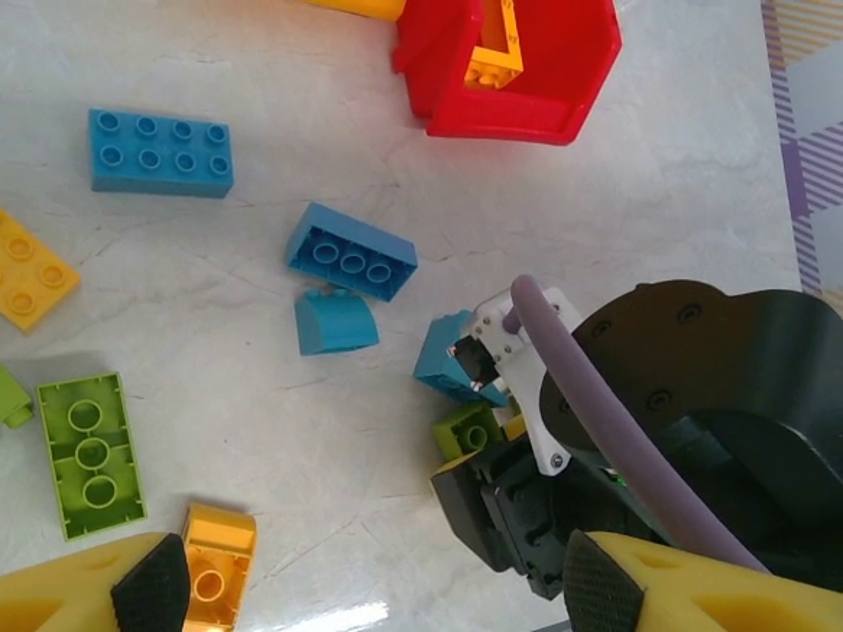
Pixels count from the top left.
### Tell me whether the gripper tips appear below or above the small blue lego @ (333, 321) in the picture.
Below.

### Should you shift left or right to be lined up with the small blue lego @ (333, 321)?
Left.

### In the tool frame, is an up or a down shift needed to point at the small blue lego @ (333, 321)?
Down.

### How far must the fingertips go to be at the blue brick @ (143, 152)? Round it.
0.23 m.

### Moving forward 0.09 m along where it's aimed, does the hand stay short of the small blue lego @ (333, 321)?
Yes.

